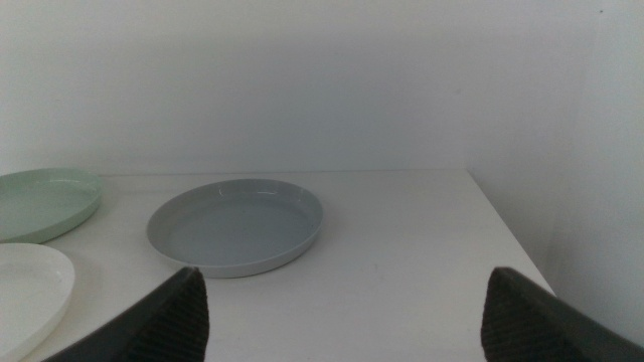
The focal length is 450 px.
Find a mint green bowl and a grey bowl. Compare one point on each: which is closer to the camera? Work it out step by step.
Mint green bowl: at (45, 201), depth ≈ 58.6 cm
Grey bowl: at (236, 223), depth ≈ 51.9 cm
Comparison: 51.9 < 58.6
Closer: grey bowl
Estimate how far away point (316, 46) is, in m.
0.578
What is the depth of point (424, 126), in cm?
62.7
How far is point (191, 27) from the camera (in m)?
0.566
